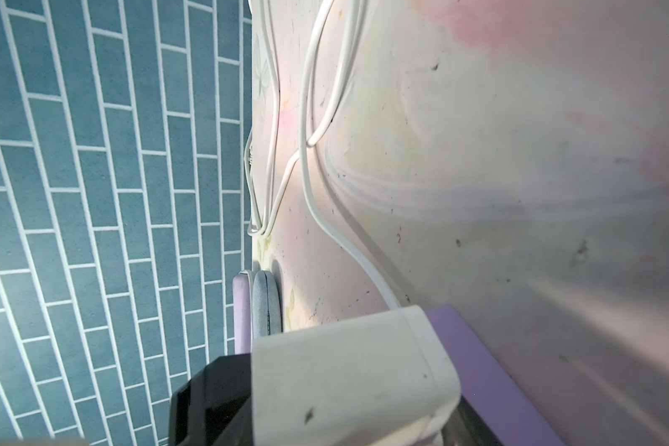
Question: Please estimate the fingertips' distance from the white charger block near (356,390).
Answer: 3.3 cm

